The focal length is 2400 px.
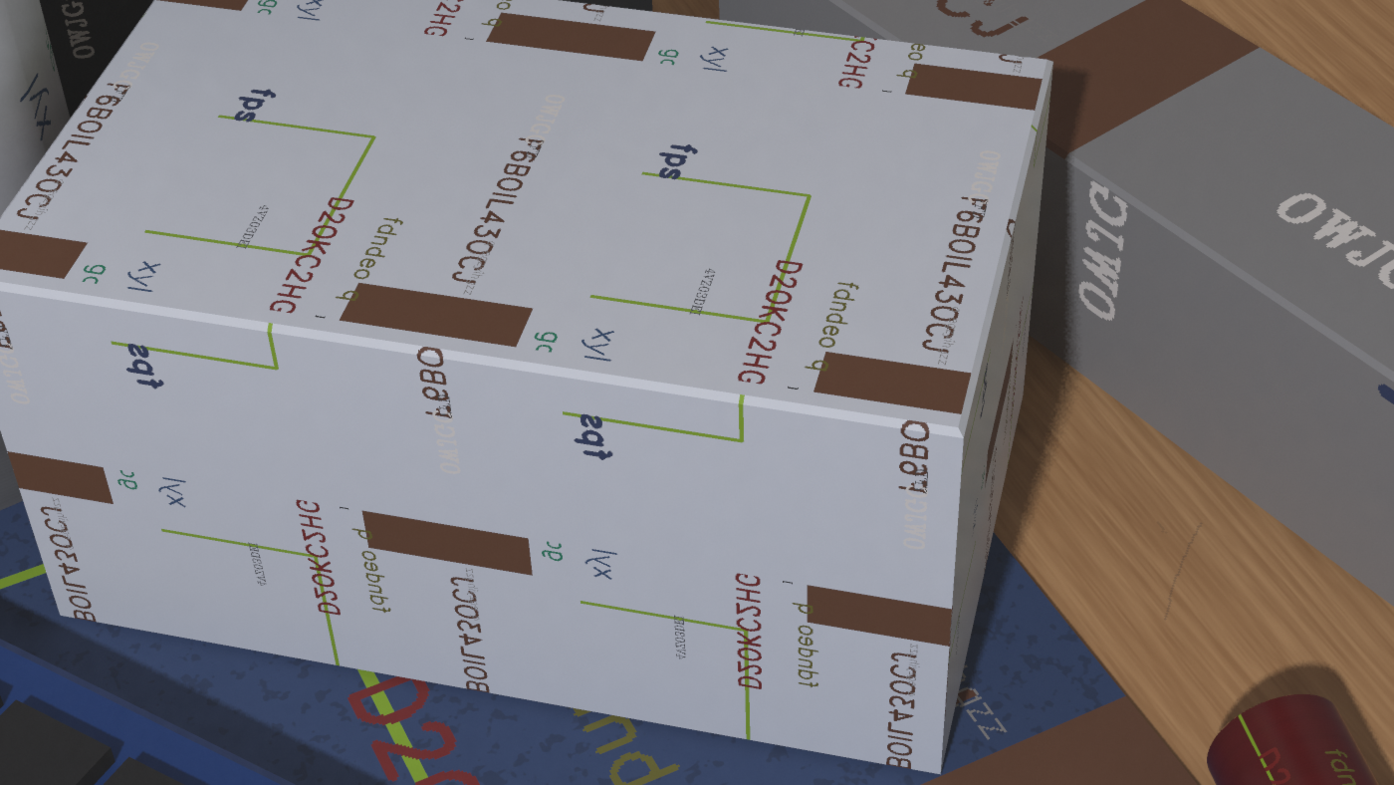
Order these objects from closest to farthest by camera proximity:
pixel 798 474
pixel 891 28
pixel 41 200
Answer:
pixel 798 474 → pixel 41 200 → pixel 891 28

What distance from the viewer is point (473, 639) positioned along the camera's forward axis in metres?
0.323

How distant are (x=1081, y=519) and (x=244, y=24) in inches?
5.54

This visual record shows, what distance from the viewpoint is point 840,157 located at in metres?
0.311

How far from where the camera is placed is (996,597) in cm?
34.2

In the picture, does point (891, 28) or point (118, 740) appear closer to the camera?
point (118, 740)

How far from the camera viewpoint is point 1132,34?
0.374 meters

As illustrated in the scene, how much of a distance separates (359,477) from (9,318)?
0.158 ft

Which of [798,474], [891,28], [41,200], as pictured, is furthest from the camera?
[891,28]

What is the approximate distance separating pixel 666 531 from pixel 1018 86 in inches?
3.08

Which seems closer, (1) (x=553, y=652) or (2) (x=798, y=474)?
(2) (x=798, y=474)

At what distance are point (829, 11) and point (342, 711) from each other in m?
0.139

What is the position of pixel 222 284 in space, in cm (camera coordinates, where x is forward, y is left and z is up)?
(29.7, 5.9, 1.3)

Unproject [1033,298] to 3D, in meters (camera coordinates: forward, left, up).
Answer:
(0.377, -0.053, 0.015)

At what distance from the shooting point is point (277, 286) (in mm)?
296

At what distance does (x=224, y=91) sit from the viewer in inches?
12.82

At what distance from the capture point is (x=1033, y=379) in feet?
1.234

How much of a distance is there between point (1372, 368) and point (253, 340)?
0.147 metres

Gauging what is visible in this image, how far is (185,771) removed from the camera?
12.04 inches

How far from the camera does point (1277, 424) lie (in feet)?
1.121

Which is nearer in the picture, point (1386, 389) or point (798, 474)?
point (798, 474)

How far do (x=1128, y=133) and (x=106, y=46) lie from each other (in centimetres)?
15.9

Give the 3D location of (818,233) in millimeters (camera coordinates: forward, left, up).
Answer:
(300, -15, 20)
